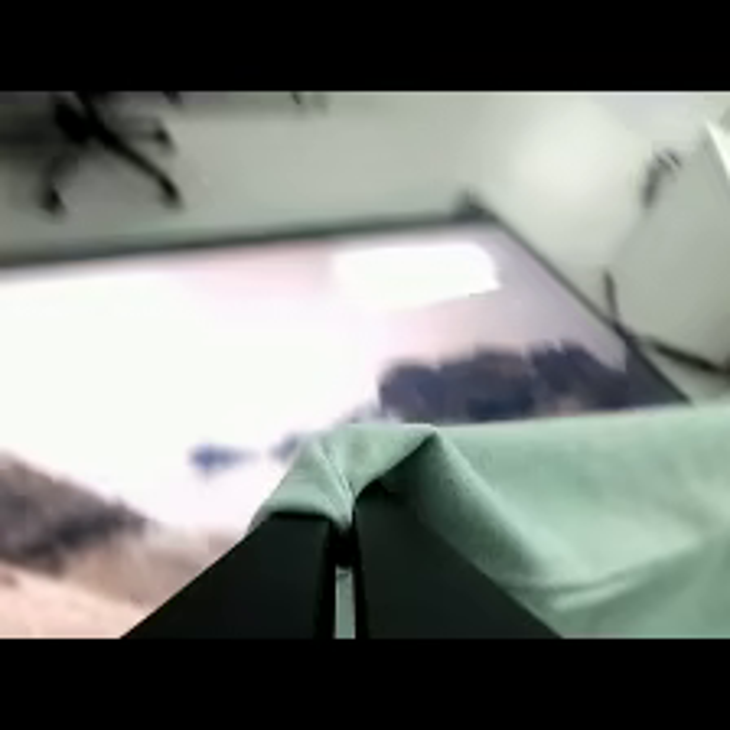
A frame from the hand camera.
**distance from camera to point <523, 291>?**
47.0 inches

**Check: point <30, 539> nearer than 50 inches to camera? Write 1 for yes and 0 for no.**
1

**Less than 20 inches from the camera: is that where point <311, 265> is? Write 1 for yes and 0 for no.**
0

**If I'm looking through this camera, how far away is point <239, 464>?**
32.3 inches

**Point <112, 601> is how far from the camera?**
26.9 inches

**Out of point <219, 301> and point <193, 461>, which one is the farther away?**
point <219, 301>

